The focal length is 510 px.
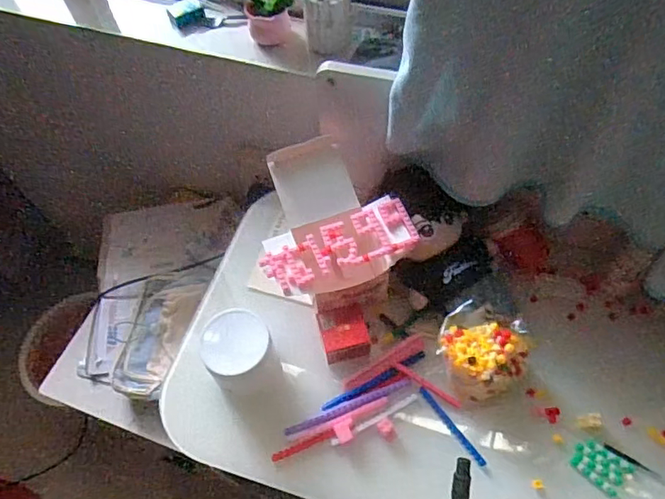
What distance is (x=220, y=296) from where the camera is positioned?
0.651 metres

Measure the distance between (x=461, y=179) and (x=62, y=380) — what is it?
2.232 ft

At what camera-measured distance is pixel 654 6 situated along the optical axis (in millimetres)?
427

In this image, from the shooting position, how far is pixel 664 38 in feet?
1.437

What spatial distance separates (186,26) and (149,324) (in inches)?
17.38

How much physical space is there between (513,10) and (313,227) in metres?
0.299

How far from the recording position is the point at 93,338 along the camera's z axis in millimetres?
819

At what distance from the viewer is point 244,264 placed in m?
0.678

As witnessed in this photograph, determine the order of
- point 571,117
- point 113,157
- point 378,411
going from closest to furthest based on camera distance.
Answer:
point 571,117 < point 378,411 < point 113,157

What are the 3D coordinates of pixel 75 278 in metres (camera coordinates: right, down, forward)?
(-0.451, 0.050, 0.891)

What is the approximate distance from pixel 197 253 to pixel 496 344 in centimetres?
52.4

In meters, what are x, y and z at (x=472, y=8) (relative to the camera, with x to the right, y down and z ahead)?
(0.130, -0.224, 0.471)

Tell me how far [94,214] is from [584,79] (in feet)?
2.625

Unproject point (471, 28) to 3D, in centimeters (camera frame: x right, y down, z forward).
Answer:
(13.1, -20.9, 48.1)

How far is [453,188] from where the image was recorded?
1.865ft

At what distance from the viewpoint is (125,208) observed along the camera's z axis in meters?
0.935

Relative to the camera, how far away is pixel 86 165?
925 millimetres

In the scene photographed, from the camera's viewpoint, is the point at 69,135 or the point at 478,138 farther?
the point at 69,135

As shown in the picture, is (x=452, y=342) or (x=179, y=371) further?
(x=179, y=371)

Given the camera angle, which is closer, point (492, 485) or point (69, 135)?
point (492, 485)

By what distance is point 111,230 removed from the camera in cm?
92.3

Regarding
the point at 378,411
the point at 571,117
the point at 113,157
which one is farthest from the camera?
the point at 113,157

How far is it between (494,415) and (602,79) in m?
0.364
